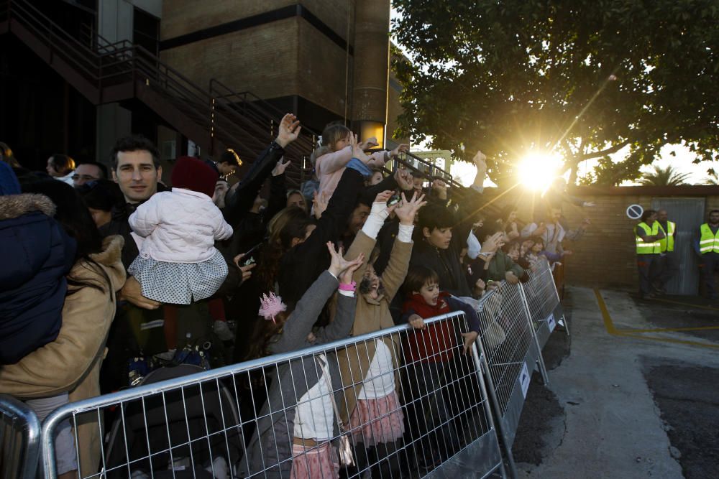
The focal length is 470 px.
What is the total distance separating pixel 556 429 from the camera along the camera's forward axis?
3.96 meters

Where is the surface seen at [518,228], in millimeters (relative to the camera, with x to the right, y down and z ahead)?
(2836, -192, 8391)

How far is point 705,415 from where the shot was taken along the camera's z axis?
4266 millimetres

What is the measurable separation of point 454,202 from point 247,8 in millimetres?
10738

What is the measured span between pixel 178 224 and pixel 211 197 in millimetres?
364

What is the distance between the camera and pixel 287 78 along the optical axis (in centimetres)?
1332

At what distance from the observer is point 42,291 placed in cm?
161

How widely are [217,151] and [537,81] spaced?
8.36m

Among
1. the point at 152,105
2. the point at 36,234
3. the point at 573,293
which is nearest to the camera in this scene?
the point at 36,234

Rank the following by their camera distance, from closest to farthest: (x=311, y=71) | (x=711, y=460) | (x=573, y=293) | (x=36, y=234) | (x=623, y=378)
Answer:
(x=36, y=234) → (x=711, y=460) → (x=623, y=378) → (x=573, y=293) → (x=311, y=71)

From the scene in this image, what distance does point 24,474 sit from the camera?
1130 millimetres

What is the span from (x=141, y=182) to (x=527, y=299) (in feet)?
12.7

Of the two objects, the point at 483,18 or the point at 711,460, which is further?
the point at 483,18

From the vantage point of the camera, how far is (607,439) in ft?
12.5

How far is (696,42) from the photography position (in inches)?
378

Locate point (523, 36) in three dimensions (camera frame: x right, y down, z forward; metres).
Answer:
(3.88, -4.82, 11.16)

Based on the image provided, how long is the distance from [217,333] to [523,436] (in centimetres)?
264

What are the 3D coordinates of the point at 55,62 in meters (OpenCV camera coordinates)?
(-6.65, -3.88, 10.30)

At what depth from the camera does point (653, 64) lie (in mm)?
11422

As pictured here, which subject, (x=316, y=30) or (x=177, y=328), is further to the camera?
(x=316, y=30)

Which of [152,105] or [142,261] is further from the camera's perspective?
[152,105]

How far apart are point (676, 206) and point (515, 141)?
4.46 metres

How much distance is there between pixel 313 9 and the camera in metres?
13.9
